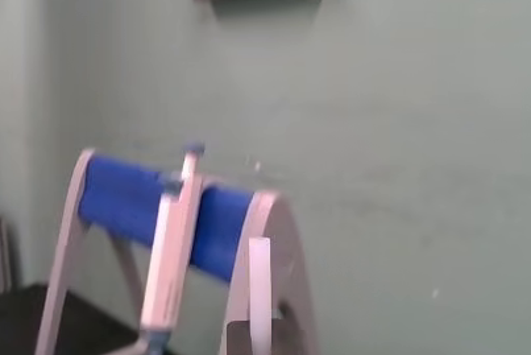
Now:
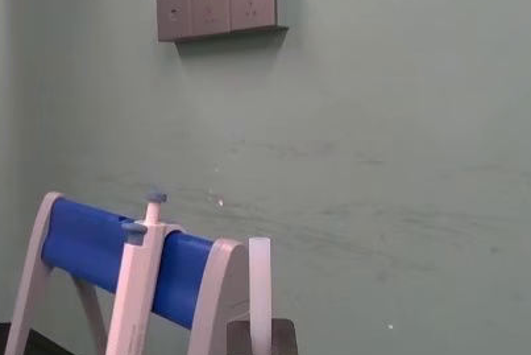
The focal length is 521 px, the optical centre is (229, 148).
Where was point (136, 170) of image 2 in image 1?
[172, 134]
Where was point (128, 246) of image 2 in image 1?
[164, 200]
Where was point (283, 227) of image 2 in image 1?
[323, 190]
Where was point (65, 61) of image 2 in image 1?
[99, 24]
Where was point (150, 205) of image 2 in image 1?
[187, 157]
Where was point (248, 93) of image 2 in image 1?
[286, 51]
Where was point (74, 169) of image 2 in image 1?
[110, 134]
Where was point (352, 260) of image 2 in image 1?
[394, 224]
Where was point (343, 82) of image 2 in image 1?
[387, 37]
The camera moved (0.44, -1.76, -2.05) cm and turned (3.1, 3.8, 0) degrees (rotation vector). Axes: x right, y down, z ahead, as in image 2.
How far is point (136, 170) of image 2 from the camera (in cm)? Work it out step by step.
In image 1: (172, 134)
Lens distortion: small
Without the rotation = (172, 134) rotated by (-3.1, -3.8, 0) degrees = (137, 162)
Disparity in y = 162 - 170 = -8 px, too small to triangulate
Depth by eye ≈ 105.3 cm
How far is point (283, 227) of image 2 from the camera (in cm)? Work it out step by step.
In image 1: (323, 190)
Lens distortion: small
Without the rotation = (323, 190) rotated by (-3.1, -3.8, 0) degrees = (288, 218)
Disparity in y = 218 - 227 = -9 px, too small to triangulate
Depth by eye ≈ 82.5 cm
